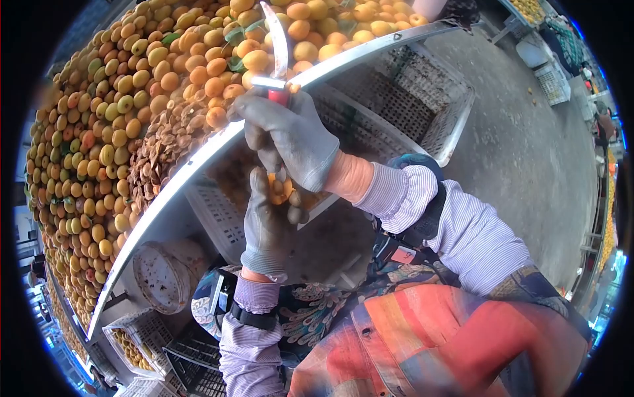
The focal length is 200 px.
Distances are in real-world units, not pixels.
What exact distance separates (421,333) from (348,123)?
0.567m

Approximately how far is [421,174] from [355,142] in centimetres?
53.8

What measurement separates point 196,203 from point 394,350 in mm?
515

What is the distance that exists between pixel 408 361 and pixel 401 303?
0.089 metres

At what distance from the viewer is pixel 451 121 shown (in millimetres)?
507

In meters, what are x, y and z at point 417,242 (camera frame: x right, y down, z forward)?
(0.115, 0.046, 0.225)

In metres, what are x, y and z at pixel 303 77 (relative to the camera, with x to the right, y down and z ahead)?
(-0.028, -0.183, 0.250)

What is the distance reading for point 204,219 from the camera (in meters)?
0.443

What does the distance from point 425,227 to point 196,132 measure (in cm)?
35.4

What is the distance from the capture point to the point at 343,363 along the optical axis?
0.198 meters

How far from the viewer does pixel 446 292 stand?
7.14 inches

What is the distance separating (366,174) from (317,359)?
254 millimetres

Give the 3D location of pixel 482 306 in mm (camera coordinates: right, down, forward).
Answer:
(146, 93, 125)

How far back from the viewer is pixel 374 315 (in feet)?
0.771

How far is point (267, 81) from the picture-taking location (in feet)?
0.470

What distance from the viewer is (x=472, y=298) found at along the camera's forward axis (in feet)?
0.472

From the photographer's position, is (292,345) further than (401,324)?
Yes

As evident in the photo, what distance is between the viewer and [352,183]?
0.192m

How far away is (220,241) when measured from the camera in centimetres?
45.5
